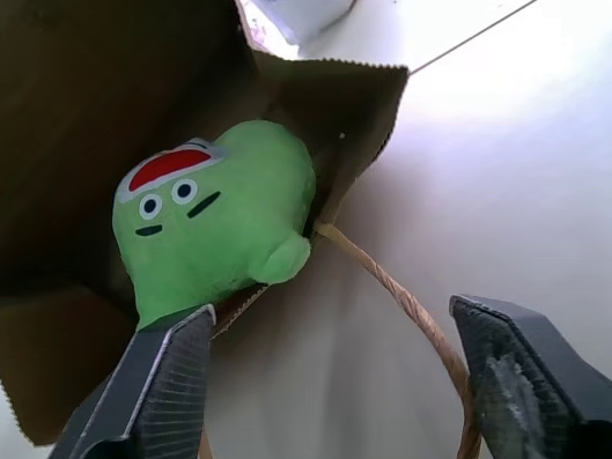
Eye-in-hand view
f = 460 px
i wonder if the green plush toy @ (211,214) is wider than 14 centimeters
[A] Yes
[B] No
[B]
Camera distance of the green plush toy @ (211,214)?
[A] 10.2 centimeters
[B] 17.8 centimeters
[B]
